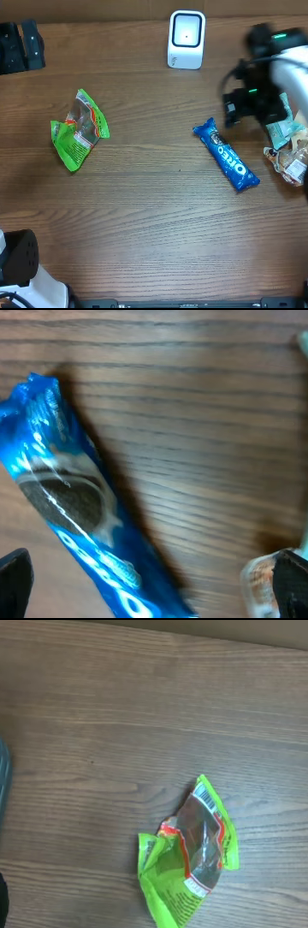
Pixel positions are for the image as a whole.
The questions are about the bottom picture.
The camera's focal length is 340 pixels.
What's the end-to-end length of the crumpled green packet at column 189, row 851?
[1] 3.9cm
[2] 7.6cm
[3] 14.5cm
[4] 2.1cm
[3]
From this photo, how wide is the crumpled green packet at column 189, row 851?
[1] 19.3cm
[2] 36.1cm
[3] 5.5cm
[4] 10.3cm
[4]
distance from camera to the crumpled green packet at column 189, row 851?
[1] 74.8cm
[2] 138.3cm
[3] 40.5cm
[3]
